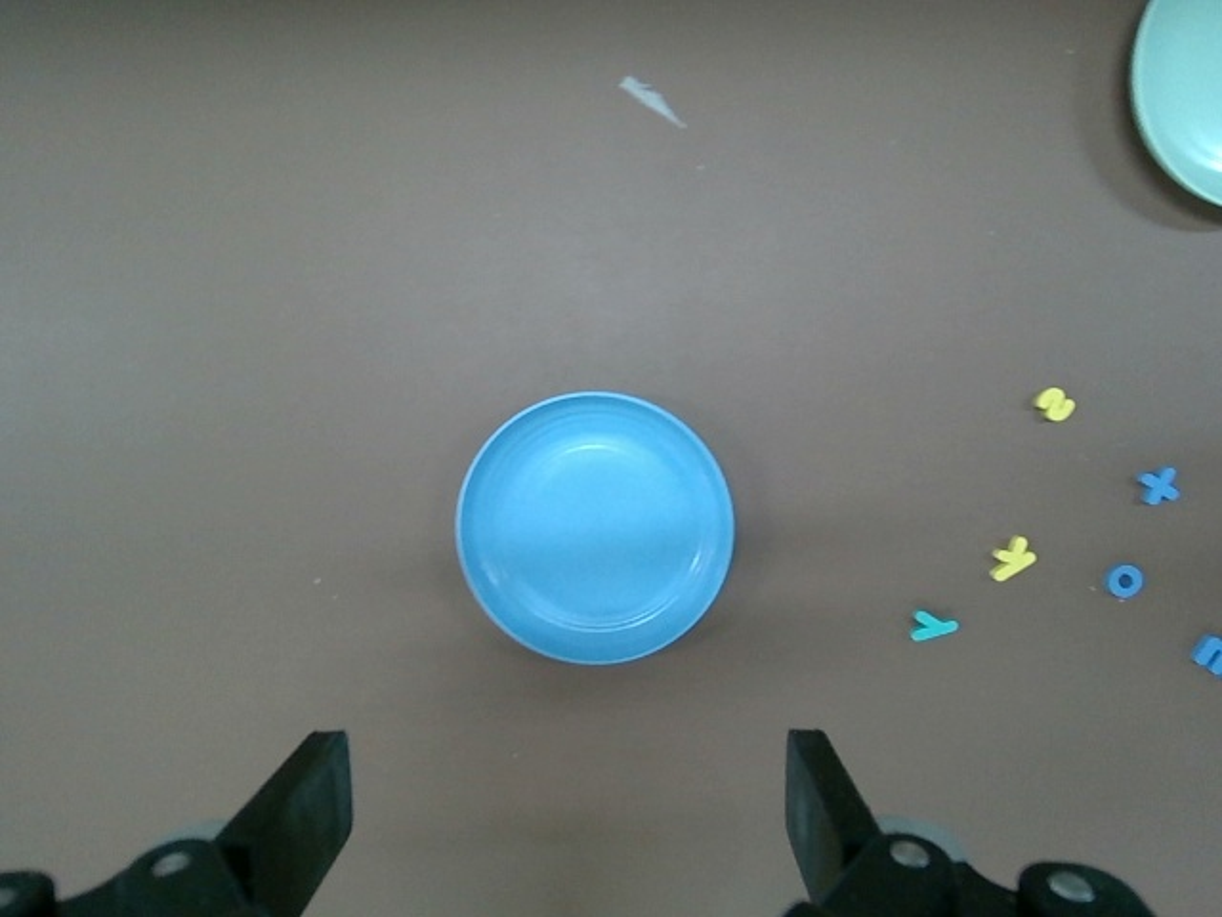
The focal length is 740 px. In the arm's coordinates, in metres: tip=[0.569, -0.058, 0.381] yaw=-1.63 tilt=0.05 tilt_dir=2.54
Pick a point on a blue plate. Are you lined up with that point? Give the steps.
Blue plate: at (596, 514)
Spot straight below the gripper: (616, 485)
Error right in the picture ~ -0.015 m
Error up in the picture ~ -0.021 m
Picture right, in the arm's axes = (cos(yaw), sin(yaw)) = (cos(-1.63), sin(-1.63)) = (-0.059, -0.998)
Picture up, in the arm's axes = (-sin(yaw), cos(yaw)) = (0.998, -0.059)
Move = error right * picture right + error up * picture up = -0.015 * (-0.059, -0.998) + (-0.021) * (0.998, -0.059) = (-0.020, 0.016) m
Target = tip + move = (0.569, -0.058) + (-0.020, 0.016) = (0.549, -0.042) m
Distance to move = sqrt((-0.020)**2 + 0.016**2) = 0.026 m
Lined up (within 0.02 m)? 0.026 >= 0.02, so no
